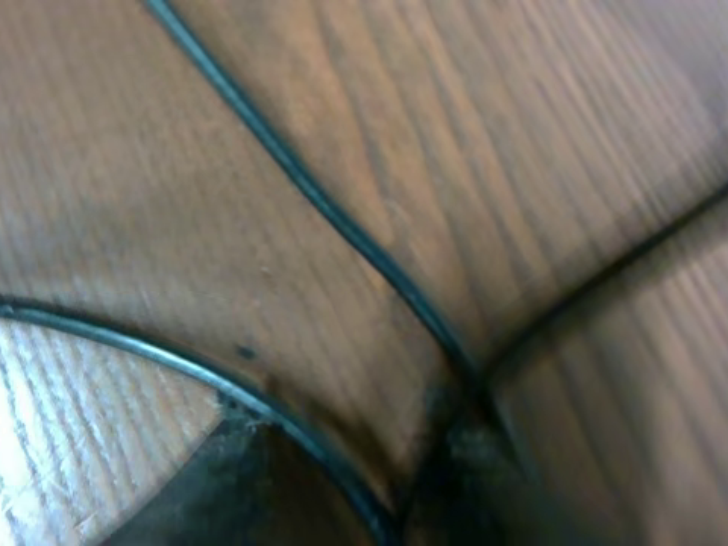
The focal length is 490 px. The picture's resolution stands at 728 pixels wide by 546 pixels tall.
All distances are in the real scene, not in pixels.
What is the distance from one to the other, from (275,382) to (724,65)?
0.613 feet

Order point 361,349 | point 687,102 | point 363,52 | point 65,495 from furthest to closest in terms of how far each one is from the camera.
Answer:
point 687,102
point 363,52
point 361,349
point 65,495

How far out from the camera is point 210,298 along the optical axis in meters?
0.105

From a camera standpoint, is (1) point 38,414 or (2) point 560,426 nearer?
(1) point 38,414

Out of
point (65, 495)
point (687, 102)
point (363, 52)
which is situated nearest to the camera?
point (65, 495)

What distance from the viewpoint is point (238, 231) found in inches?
4.35

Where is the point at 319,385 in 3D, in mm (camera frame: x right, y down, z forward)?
(-10, 24, 106)

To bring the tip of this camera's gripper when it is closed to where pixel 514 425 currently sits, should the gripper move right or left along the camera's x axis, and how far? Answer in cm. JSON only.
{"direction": "right", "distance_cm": 4.3}

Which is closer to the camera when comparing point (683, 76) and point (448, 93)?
point (448, 93)

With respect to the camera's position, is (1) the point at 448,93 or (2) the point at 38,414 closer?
(2) the point at 38,414

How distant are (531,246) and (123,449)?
108 millimetres

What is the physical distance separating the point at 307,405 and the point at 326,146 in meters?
0.063

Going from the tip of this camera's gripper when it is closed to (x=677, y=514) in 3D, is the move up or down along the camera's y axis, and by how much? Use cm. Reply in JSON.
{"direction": "down", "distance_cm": 2.4}

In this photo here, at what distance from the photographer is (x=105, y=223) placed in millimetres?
102

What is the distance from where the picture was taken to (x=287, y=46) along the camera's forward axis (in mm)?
128

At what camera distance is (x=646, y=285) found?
5.55 inches

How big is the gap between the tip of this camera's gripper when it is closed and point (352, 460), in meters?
0.012

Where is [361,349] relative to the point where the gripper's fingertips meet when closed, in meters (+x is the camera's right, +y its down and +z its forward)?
(0.007, -0.017, 0.017)

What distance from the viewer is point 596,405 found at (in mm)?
126

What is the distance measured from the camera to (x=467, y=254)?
0.127 metres

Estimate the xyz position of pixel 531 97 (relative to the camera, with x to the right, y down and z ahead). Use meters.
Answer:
(0.049, -0.052, 0.148)

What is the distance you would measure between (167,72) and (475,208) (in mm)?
85

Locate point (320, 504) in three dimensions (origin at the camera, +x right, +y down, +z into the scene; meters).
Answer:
(-0.009, 0.046, 0.098)

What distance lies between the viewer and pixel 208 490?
2.81 inches

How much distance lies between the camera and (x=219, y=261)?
0.107 m

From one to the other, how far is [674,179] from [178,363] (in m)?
0.151

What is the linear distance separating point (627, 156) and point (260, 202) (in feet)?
0.366
